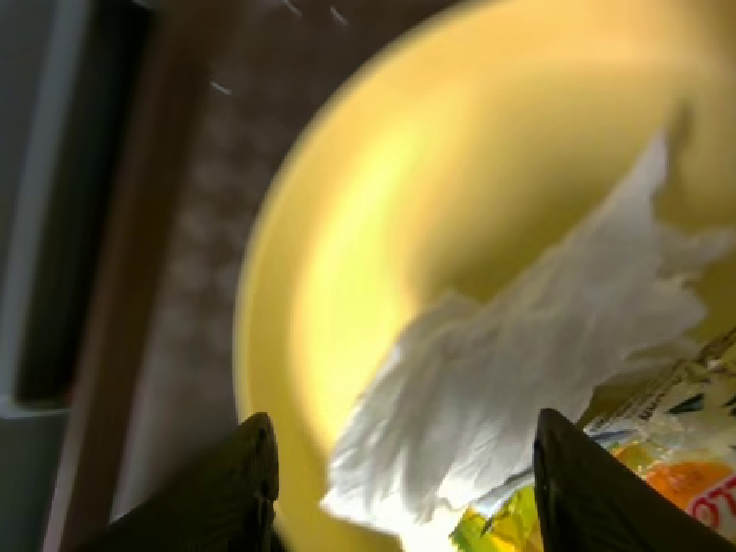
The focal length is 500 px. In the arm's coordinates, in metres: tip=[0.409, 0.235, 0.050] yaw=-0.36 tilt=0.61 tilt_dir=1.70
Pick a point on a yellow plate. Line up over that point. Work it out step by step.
Yellow plate: pixel (480, 135)
Where the gripper would land: (433, 426)
Offset right in the image ≈ 0.010 m
Offset up in the image ≈ 0.078 m
Image right, in the arm's axes = (cos(yaw), sin(yaw)) = (cos(-0.36), sin(-0.36)) = (0.936, -0.352)
Image up, in the arm's axes = (-sin(yaw), cos(yaw)) = (0.352, 0.936)
Move = offset right × image right + offset up × image up = 0.010 × (0.936, -0.352) + 0.078 × (0.352, 0.936) = (0.037, 0.069) m
Goal = tip + move = (0.409, 0.235) + (0.037, 0.069) = (0.446, 0.304) m
Distance to move = √(0.037² + 0.069²) = 0.078 m
Already lined up (within 0.02 m)? 0.078 ≥ 0.02, so no
